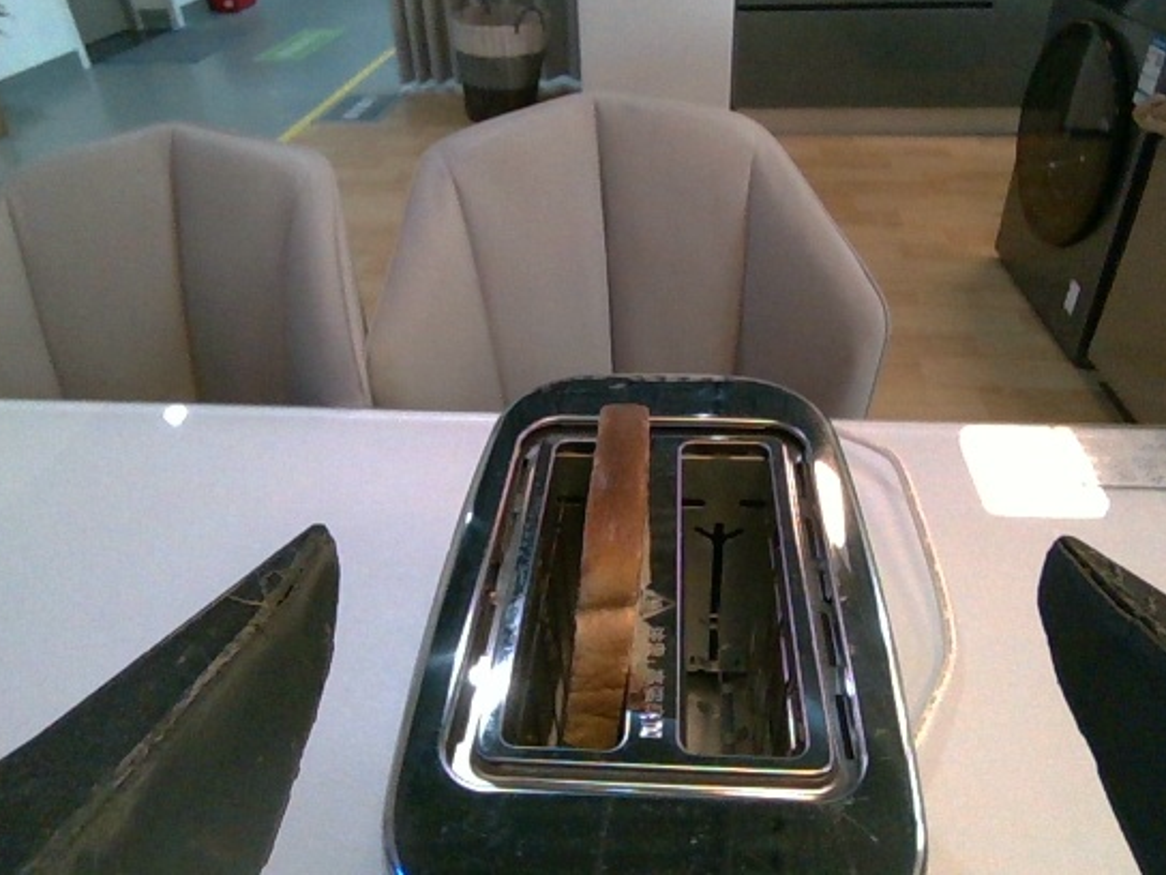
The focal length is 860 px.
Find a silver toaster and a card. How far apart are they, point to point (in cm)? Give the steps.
Silver toaster: at (639, 818), depth ≈ 22.6 cm
Card: at (1132, 464), depth ≈ 63.8 cm
Difference across the image ≈ 38.6 cm
Depth difference = 63.8 - 22.6 = 41.2 cm
Total distance = √(difference across the image² + depth difference²) = √(38.6² + 41.2²) = 56.5 cm
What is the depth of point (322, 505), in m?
0.63
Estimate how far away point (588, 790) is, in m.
0.23
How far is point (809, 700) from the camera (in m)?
0.26
